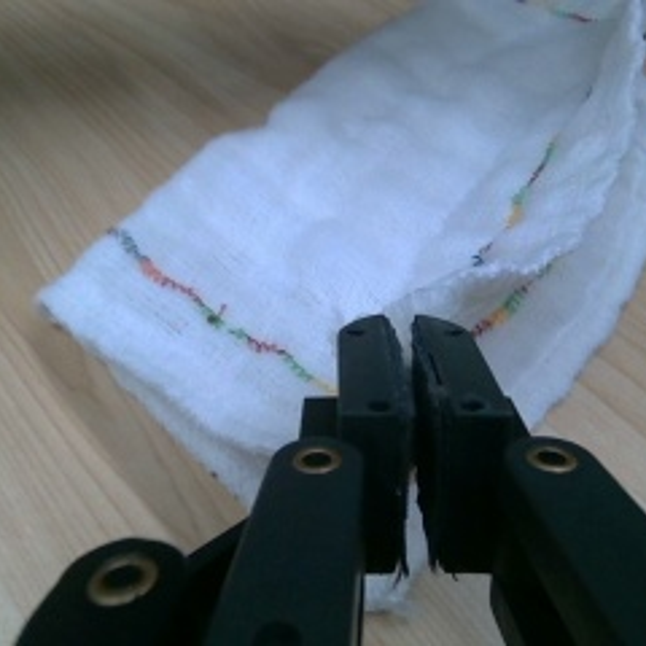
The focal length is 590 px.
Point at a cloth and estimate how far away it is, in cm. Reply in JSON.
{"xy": [442, 189], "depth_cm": 19.7}
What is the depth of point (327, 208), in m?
0.186
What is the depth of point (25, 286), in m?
0.175
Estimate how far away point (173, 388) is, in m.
0.149
